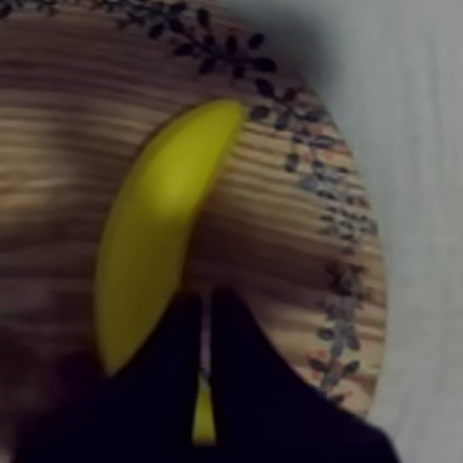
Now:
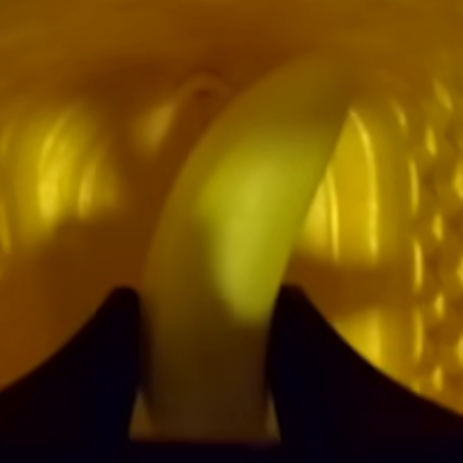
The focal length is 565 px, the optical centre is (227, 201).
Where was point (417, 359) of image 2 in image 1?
out of view
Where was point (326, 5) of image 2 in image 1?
out of view
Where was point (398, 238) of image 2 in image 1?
out of view
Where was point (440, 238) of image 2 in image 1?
out of view
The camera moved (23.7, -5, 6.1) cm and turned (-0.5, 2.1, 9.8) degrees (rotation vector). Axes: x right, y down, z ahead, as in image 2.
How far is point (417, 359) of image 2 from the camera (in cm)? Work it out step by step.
In image 1: out of view, so can't triangulate
Depth ~ 19.5 cm
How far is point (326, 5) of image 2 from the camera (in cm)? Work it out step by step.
In image 1: out of view, so can't triangulate
Depth ~ 15.5 cm
